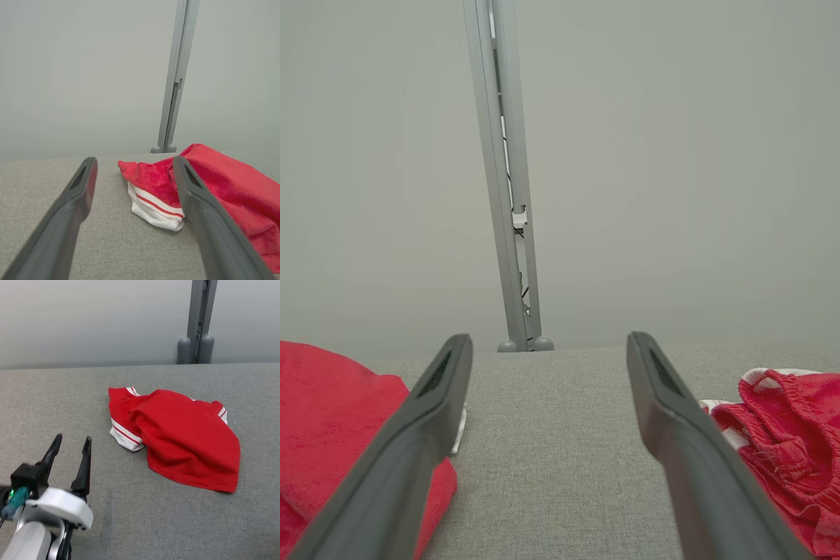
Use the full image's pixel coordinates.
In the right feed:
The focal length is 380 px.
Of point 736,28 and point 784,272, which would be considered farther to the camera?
point 784,272

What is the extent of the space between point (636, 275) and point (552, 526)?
1.803 feet

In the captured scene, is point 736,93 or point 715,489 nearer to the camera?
point 715,489

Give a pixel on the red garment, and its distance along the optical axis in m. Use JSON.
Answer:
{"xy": [281, 420], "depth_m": 0.220}

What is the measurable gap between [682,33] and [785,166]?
10.62 inches

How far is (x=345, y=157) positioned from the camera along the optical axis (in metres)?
0.653

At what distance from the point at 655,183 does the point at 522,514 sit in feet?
1.882

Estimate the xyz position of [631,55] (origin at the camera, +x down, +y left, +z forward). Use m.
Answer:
(-0.343, -0.108, 0.618)

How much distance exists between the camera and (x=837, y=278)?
72.2cm

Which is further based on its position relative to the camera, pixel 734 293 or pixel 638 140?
pixel 734 293

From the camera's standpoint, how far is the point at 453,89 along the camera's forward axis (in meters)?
0.625

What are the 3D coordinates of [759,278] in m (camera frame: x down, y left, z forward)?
(-0.002, -0.368, 0.725)

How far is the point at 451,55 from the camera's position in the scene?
61.0 centimetres

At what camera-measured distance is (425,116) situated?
2.088 ft

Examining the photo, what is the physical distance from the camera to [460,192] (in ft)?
2.214

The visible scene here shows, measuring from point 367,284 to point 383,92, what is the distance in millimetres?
336

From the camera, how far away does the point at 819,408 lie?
11.18 inches

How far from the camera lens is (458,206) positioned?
0.681 metres
